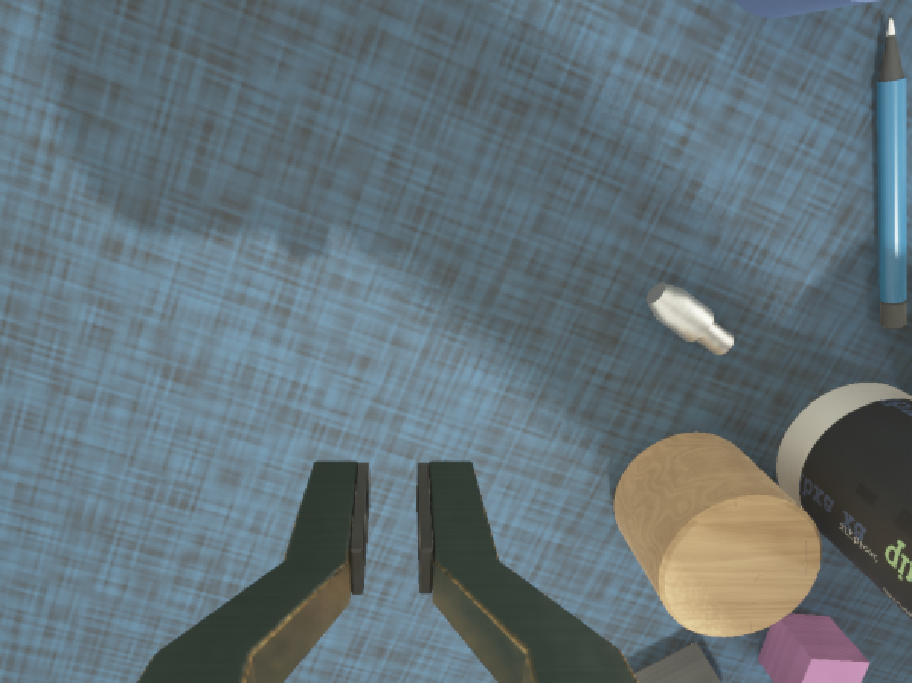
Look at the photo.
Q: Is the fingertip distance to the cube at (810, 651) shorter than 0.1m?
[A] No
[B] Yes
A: [A] No
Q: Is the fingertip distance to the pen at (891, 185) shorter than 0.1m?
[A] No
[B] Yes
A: [A] No
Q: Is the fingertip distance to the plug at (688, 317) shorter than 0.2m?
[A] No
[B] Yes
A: [B] Yes
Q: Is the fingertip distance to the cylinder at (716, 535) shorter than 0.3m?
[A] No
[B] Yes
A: [B] Yes
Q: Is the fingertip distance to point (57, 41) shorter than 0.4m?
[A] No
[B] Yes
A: [B] Yes
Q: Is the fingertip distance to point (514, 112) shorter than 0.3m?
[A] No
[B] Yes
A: [B] Yes
